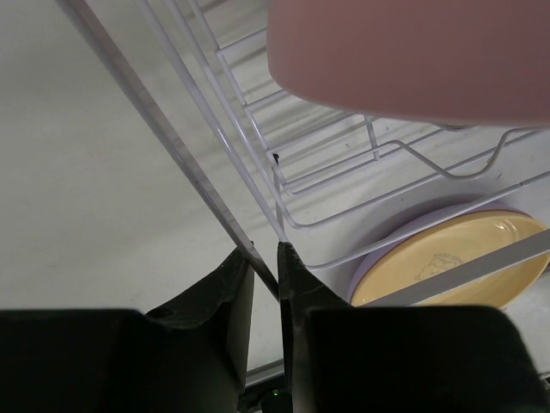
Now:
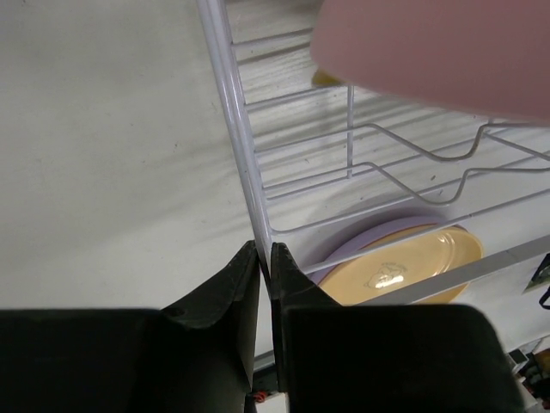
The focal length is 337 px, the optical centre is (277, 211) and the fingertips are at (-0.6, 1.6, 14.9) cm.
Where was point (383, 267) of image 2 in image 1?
[435, 258]
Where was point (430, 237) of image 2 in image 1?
[486, 225]
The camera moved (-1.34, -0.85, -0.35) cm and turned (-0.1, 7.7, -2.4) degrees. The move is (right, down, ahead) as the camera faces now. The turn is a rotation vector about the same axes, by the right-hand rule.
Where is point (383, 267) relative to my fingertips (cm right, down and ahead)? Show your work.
Same point in image 1: (435, 258)
Lens distortion: small
Corrected for the turn = (435, 258) rotated by (0.1, -7.7, 2.4) degrees = (381, 260)
Shift in y = 260 - 267 = -7 px, too small to triangulate
Depth by eye: about 35.3 cm
Right of the camera = (x - centre x) * depth / focal length = (383 - 277) * 35.3 / 337 = 11.1 cm
Down from the camera = (y - centre y) * depth / focal length = (267 - 211) * 35.3 / 337 = 5.9 cm
From the fingertips = (right, down, depth) - fingertips = (11.1, 5.9, 35.3) - (-0.6, 1.6, 14.9) = (11.7, 4.3, 20.4) cm
If I closed now, would that point be between the fingertips? no
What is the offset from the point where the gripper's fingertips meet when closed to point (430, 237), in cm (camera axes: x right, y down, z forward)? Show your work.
Same point in image 1: (486, 225)
Lens distortion: small
Corrected for the turn = (486, 225) rotated by (0.1, -7.7, 2.4) degrees = (427, 231)
Shift in y = 231 - 237 = -6 px, too small to triangulate
Depth by eye: about 33.7 cm
Right of the camera = (x - centre x) * depth / focal length = (430 - 277) * 33.7 / 337 = 15.3 cm
Down from the camera = (y - centre y) * depth / focal length = (237 - 211) * 33.7 / 337 = 2.6 cm
From the fingertips = (right, down, depth) - fingertips = (15.3, 2.6, 33.7) - (-0.6, 1.6, 14.9) = (15.9, 1.0, 18.8) cm
If I closed now, would that point be between the fingertips? no
